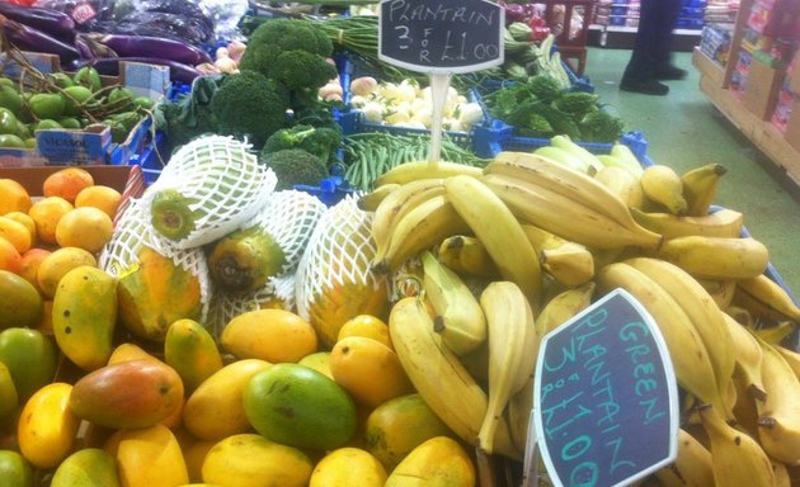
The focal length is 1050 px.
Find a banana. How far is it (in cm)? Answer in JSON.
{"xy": [566, 216], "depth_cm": 112.9}
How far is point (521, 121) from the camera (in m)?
2.19
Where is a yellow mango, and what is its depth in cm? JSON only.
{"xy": [85, 316], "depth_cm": 119.6}
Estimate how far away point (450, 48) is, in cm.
138.8
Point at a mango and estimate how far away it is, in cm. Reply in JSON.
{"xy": [127, 395], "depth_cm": 107.3}
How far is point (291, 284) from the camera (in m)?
1.37
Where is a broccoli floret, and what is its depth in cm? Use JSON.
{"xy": [250, 107], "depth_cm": 206.1}
